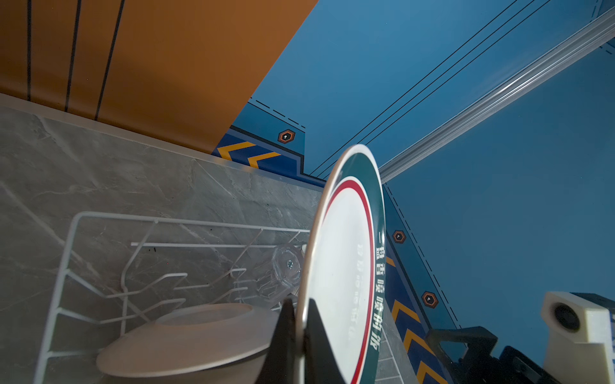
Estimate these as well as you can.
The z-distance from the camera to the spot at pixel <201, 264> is 0.354 meters.
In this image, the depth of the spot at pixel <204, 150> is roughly 0.501 meters.
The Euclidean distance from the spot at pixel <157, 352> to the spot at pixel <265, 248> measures 0.298 meters.
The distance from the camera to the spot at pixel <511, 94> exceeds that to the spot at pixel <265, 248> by 0.146 meters.
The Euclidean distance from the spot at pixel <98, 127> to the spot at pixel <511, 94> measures 0.976 meters.
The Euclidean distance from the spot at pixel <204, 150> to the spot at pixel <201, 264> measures 0.255 meters.
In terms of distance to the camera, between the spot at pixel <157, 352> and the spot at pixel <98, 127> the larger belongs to the spot at pixel <98, 127>.
